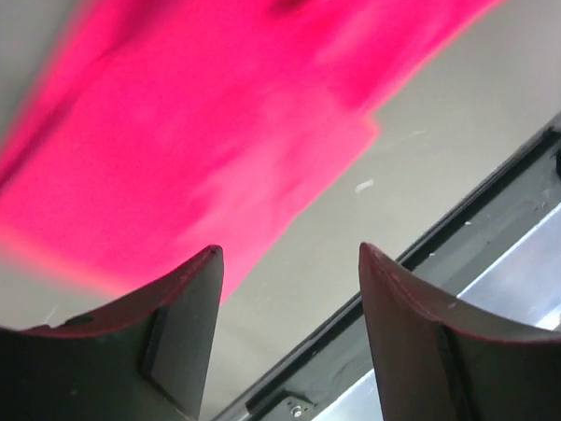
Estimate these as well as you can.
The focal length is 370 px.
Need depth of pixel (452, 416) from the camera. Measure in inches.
2.6 inches

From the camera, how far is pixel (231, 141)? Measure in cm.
20.9 centimeters

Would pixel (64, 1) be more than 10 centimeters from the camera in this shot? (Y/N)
Y

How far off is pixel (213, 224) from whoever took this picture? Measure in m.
0.231 meters

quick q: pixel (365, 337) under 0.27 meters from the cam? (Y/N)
N

